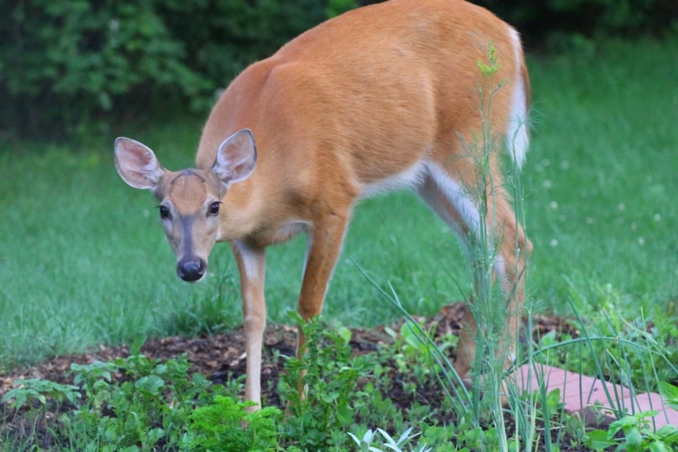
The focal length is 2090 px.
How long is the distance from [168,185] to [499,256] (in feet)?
7.83

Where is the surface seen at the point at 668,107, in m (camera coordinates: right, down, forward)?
(3.66, -1.32, 23.20)

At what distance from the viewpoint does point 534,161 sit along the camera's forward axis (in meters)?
20.5

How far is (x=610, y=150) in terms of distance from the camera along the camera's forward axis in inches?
810

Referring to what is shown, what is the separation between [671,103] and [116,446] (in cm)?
1644

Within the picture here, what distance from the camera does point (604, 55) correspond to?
27.6 meters

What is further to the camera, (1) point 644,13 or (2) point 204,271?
(1) point 644,13

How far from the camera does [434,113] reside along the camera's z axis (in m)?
10.6

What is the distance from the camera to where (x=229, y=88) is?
1031 cm

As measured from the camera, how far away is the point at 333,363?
8305mm

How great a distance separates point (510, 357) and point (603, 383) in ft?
3.25

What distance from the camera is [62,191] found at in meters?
20.2

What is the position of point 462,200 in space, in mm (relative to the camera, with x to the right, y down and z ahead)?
(621, -130, 10547)

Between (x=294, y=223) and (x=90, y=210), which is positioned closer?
(x=294, y=223)

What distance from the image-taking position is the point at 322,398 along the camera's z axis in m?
7.87

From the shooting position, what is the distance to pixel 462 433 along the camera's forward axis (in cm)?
805

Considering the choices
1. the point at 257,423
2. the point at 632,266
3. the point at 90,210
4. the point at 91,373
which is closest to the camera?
the point at 257,423

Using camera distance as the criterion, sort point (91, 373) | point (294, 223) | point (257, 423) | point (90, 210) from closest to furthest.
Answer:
point (257, 423), point (91, 373), point (294, 223), point (90, 210)

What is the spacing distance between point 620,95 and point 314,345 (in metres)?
16.9

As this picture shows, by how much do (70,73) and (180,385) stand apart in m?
13.9

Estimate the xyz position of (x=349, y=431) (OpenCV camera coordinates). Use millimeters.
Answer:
(41, 810, 8234)

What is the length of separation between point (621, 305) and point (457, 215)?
98cm

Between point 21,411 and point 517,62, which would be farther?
point 517,62
